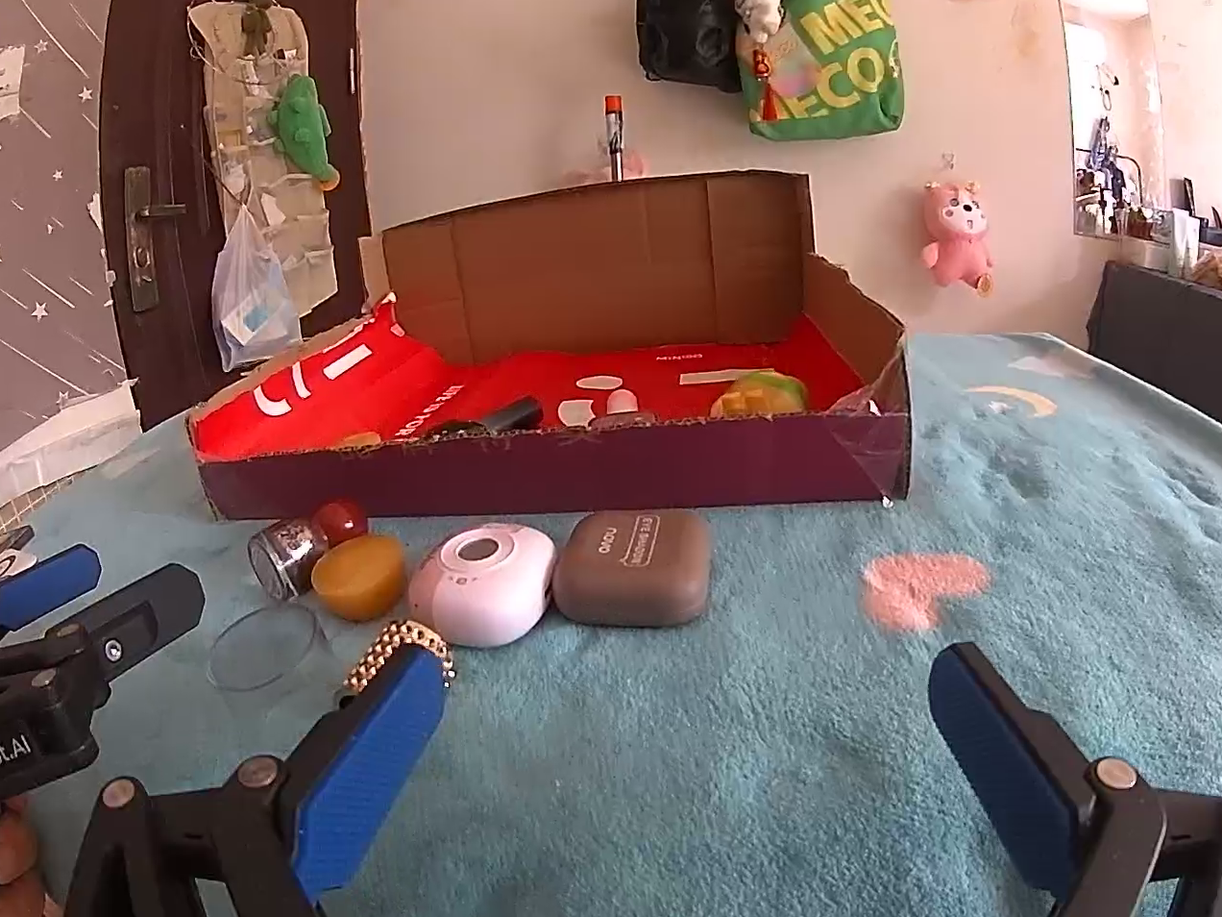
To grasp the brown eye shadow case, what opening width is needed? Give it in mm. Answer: 47
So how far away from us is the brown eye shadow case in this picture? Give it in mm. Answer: 175
